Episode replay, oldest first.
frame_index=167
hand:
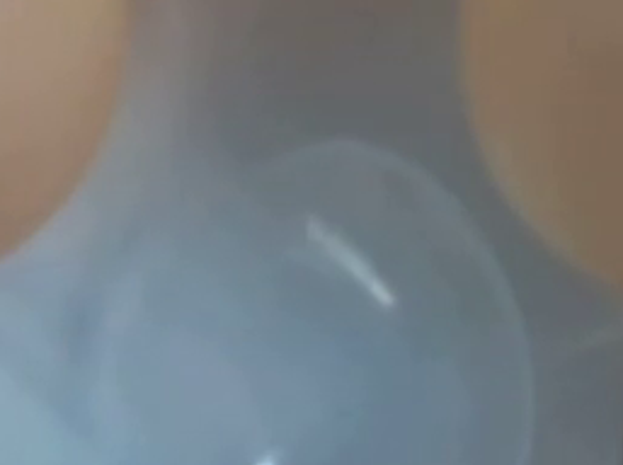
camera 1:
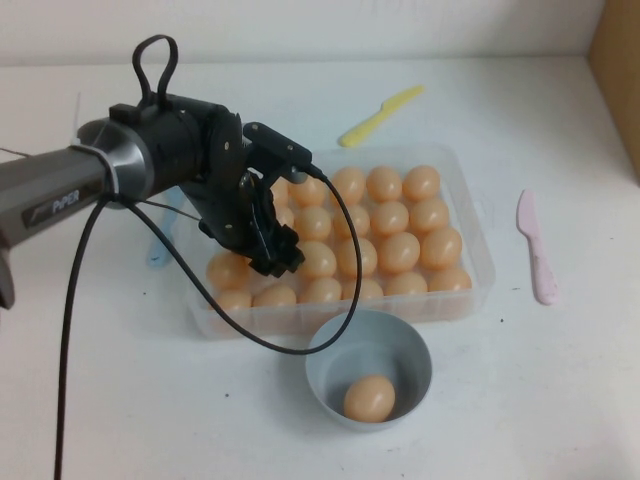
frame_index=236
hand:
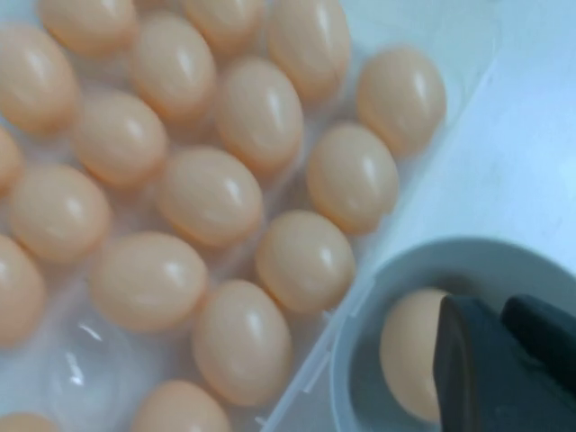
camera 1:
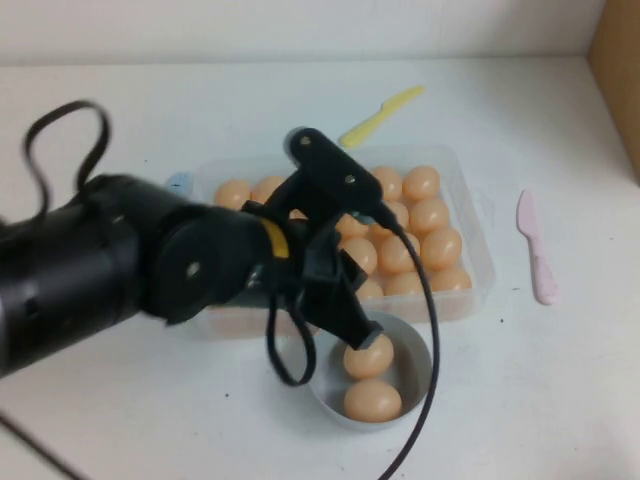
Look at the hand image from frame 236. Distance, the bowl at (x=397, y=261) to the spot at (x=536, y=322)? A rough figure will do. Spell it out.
Thirteen centimetres.
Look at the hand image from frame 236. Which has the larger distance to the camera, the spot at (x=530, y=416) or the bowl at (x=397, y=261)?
The bowl at (x=397, y=261).
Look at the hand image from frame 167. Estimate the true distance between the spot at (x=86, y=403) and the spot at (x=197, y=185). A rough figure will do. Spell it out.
Three centimetres.
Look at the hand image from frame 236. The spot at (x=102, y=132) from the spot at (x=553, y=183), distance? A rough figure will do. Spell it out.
Twenty-four centimetres.
